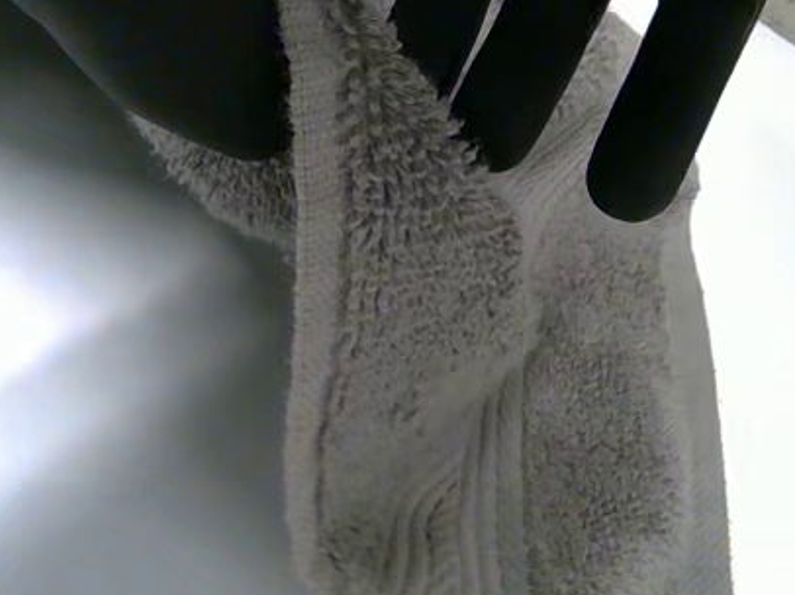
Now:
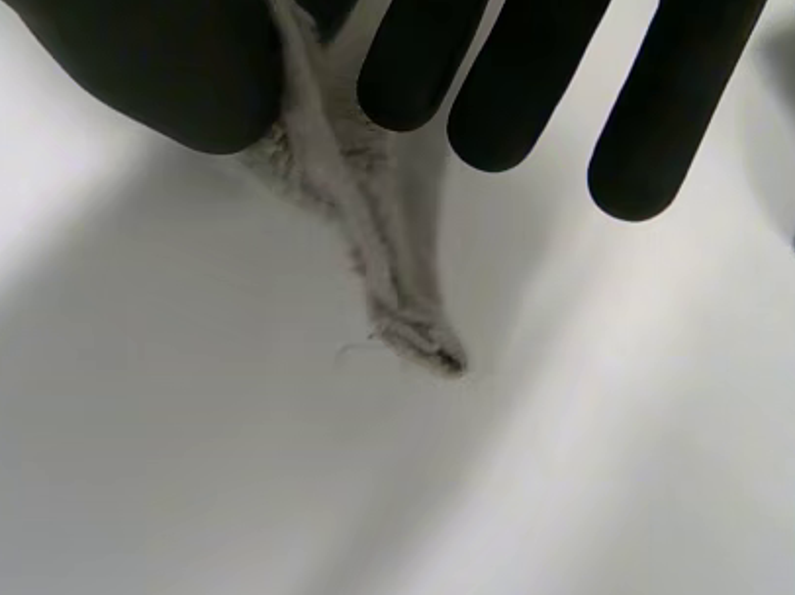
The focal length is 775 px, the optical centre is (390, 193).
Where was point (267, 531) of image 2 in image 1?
out of view
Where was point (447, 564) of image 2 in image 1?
out of view
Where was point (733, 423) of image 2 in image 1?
out of view
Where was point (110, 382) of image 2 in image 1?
out of view
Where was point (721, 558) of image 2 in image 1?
out of view
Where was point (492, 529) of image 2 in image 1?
out of view
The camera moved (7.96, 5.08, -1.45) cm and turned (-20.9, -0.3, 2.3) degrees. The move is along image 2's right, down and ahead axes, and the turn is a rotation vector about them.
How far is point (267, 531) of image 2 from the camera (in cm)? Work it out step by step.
Same point in image 1: out of view, so can't triangulate
Estimated depth ≈ 18.4 cm
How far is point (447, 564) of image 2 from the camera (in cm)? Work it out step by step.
Same point in image 1: out of view, so can't triangulate
Estimated depth ≈ 19.2 cm
